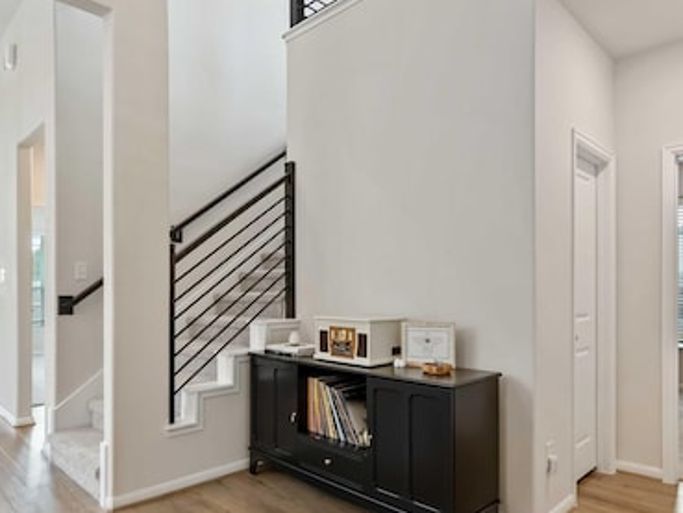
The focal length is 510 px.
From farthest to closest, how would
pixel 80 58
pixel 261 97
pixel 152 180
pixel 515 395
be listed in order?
pixel 261 97 → pixel 80 58 → pixel 152 180 → pixel 515 395

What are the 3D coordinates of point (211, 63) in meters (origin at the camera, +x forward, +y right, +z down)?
(4.58, -1.10, -1.63)

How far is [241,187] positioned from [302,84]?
133 centimetres

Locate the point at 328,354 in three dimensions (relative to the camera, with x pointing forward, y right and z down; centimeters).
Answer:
(271, -7, 54)

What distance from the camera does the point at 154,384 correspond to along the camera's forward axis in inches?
110

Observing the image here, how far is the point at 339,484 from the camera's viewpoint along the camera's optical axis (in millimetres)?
2481

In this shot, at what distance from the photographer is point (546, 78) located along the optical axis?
8.07ft

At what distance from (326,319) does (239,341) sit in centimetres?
135

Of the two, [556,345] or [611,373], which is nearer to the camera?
[556,345]

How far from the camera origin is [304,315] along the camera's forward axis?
3.41 m

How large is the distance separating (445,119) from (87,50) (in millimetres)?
2737

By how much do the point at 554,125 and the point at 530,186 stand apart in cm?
41

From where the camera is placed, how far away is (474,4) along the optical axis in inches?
103

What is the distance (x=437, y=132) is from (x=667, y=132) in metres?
1.43

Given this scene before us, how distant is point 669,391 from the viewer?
9.41 feet

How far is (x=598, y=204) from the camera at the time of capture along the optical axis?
315 centimetres

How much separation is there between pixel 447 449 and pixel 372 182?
1.60 m

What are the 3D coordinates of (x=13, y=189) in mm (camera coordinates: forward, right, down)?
(4376, -2723, -532)

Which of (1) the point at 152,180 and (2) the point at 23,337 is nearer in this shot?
(1) the point at 152,180

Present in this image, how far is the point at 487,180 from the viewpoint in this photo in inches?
97.9

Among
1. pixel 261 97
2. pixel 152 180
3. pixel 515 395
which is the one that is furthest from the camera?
pixel 261 97

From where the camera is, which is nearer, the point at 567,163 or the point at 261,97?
the point at 567,163

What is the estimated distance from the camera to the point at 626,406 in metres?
3.04
